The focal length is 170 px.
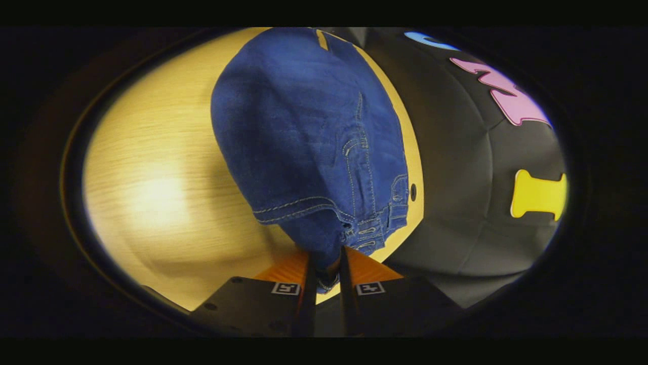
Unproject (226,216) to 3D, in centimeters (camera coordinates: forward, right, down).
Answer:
(10.0, -7.2, 2.4)

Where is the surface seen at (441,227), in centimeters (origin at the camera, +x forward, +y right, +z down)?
(39.0, 36.2, 14.5)

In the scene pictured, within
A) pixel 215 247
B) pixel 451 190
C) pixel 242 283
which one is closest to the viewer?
pixel 242 283

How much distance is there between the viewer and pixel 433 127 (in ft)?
1.193

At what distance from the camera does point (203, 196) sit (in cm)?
8.9

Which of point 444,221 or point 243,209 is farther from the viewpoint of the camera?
point 444,221

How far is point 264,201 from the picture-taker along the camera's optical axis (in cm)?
10.8

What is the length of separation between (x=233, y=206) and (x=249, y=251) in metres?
0.043

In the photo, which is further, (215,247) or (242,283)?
(215,247)

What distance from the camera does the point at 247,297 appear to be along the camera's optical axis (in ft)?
0.169

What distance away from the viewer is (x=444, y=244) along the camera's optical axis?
37.8 centimetres

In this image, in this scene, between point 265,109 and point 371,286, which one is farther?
point 265,109

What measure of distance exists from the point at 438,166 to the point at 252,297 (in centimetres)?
50.9

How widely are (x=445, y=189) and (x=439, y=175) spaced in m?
0.053

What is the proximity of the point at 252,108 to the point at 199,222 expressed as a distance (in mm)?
99

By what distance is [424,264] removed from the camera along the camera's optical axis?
1.387ft

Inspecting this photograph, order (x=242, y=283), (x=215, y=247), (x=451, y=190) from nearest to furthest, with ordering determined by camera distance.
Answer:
(x=242, y=283), (x=215, y=247), (x=451, y=190)

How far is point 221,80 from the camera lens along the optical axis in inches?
2.95

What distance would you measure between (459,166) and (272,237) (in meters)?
0.474

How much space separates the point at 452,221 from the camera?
35.8 centimetres

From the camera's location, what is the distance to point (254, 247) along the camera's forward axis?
11.3 cm

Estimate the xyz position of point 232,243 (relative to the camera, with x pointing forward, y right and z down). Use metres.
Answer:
(0.101, -0.071, 0.049)

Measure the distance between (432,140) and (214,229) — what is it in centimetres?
52.5
